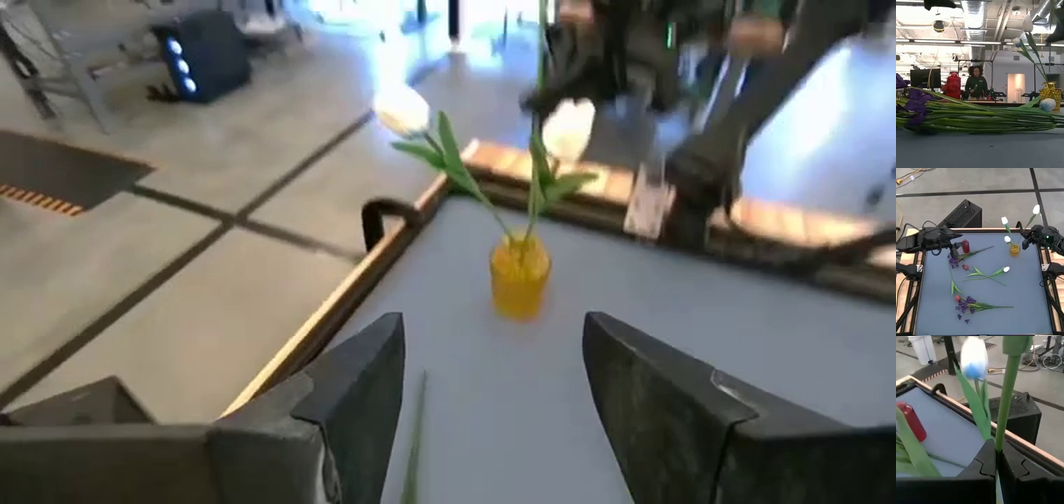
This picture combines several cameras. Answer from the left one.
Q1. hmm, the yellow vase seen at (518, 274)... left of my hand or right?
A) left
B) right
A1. B)

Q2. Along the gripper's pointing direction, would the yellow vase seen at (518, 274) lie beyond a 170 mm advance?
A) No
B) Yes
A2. B)

